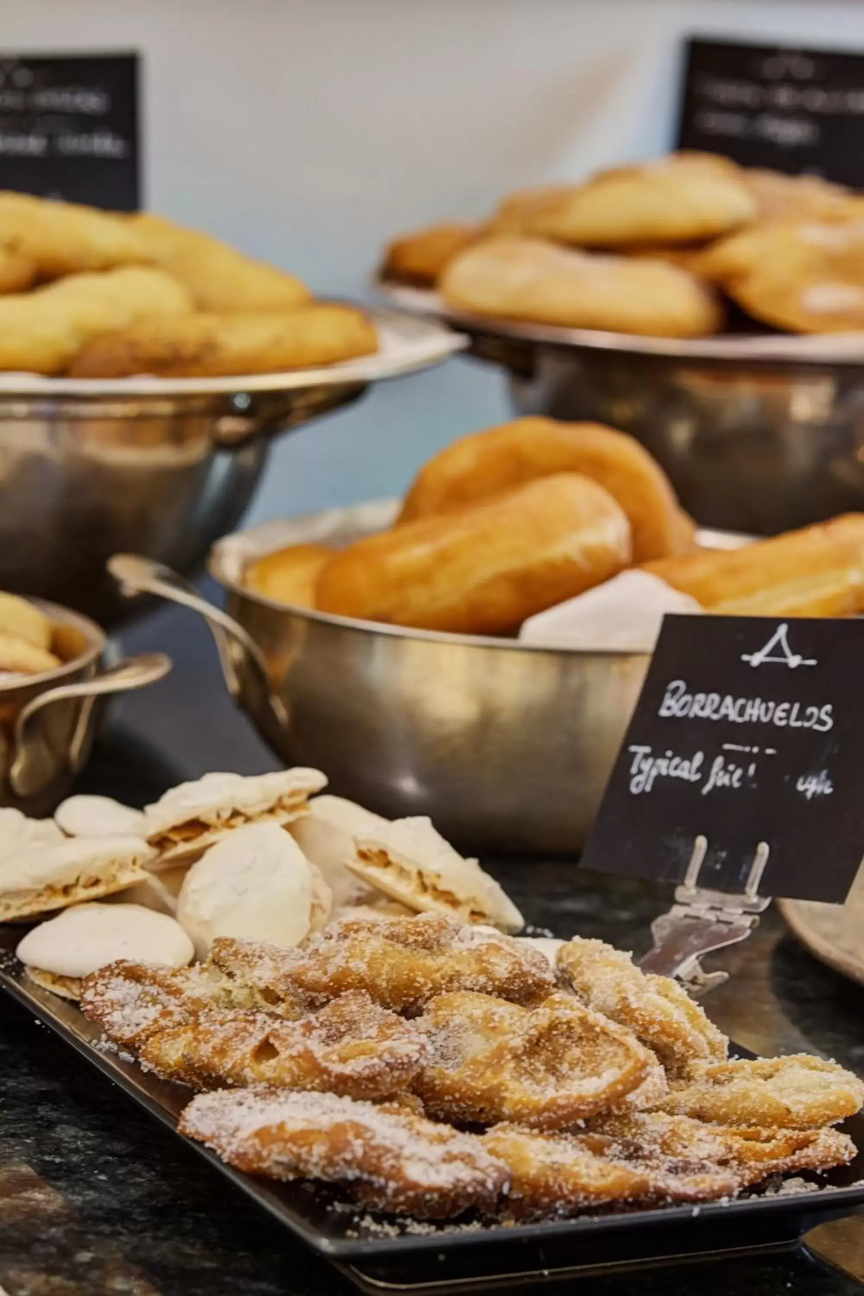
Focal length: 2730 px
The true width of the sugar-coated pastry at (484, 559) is 5.2 cm.
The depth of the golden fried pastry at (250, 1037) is 82.4 cm.
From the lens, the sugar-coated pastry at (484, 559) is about 110.2 cm away.
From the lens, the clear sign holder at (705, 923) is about 101.1 cm away.
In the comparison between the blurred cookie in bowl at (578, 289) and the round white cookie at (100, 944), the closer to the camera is the round white cookie.
